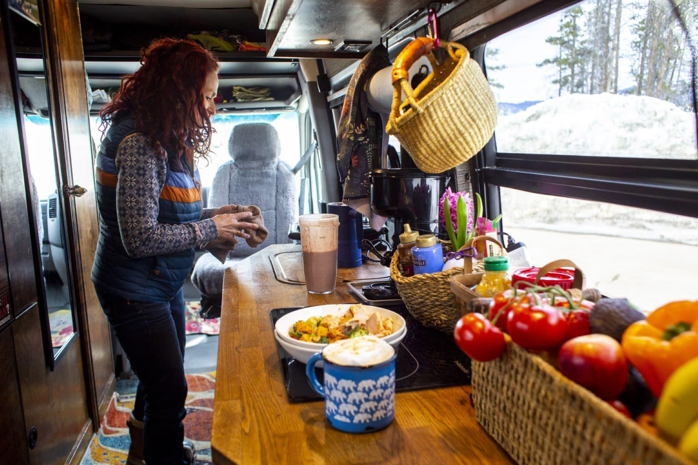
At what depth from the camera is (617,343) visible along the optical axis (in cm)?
65

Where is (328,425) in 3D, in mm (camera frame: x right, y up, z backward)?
(-36, -337, -910)

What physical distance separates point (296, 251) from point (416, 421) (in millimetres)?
1885

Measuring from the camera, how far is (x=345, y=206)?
6.88 feet

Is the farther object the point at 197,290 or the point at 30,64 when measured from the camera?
the point at 197,290

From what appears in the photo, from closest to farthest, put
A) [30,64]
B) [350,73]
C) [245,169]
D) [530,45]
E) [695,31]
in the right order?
1. [695,31]
2. [530,45]
3. [30,64]
4. [350,73]
5. [245,169]

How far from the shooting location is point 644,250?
1.38 m

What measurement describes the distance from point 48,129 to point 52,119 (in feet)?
0.23

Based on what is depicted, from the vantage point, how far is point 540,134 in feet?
5.47

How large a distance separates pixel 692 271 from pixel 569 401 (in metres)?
0.85

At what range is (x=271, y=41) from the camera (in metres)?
2.16

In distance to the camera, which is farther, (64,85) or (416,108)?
(64,85)

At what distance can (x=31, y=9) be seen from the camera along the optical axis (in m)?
2.14

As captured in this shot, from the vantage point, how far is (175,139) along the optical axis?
1723mm

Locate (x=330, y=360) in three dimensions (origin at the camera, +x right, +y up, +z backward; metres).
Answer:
(-0.03, -0.21, -0.85)

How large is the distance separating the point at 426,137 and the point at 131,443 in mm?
1923

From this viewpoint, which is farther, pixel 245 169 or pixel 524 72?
pixel 245 169

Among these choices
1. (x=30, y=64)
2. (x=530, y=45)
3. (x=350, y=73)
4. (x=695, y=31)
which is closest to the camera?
(x=695, y=31)

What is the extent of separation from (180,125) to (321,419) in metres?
1.17

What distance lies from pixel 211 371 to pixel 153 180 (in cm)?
198

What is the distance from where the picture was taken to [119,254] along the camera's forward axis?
1743 millimetres

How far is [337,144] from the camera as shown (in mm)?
2150

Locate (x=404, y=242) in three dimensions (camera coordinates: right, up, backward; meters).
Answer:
(0.15, -0.03, -1.43)
